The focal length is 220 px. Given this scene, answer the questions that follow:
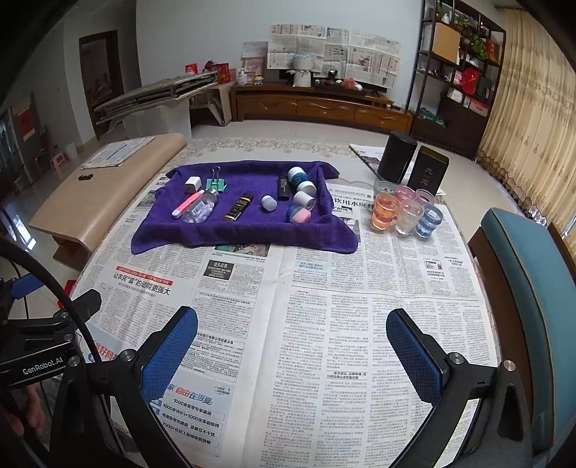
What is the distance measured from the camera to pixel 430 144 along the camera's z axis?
6.363 ft

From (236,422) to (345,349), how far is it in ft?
0.516

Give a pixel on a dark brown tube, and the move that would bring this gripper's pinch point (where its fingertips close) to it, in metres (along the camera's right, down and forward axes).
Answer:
(238, 207), offset (-0.098, -0.106, 0.259)

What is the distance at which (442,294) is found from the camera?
0.974ft

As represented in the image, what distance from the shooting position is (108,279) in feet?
0.936

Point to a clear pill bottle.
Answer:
(200, 208)

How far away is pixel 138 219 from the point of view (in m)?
0.384

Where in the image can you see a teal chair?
(533,288)

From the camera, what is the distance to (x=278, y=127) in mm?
1851

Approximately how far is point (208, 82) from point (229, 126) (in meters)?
0.545

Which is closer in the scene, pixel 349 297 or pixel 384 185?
pixel 349 297

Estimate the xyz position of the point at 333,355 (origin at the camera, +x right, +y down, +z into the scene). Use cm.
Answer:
(4.9, 13.2, 24.2)

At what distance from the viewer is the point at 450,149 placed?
1.920 metres

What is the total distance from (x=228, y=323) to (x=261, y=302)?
0.052 m

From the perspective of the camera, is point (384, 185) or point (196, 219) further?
point (384, 185)

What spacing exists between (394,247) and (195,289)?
330mm

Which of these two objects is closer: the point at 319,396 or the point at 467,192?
the point at 319,396

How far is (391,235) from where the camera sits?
1.246 feet

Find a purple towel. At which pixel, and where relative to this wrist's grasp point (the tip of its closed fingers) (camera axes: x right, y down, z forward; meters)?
(252, 230), offset (-0.062, -0.059, 0.204)

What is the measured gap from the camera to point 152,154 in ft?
1.658

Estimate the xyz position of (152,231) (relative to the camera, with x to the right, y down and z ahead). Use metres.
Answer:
(-0.242, -0.025, 0.327)
